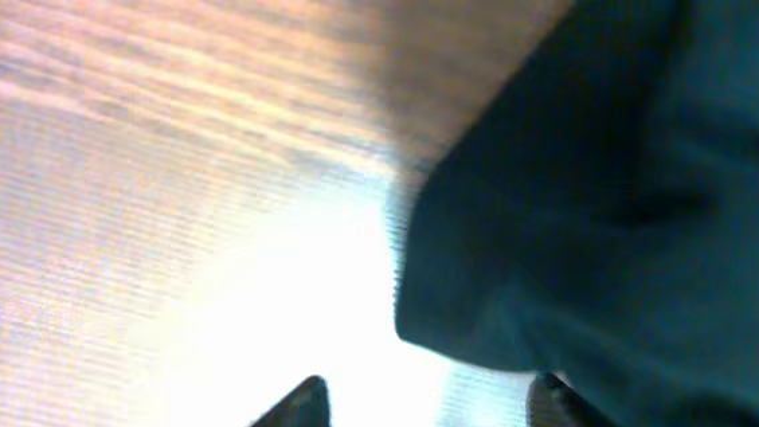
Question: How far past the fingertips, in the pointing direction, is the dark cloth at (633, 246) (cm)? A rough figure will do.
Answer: 10 cm.

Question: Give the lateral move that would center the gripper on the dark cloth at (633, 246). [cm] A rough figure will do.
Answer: Right by 9 cm.

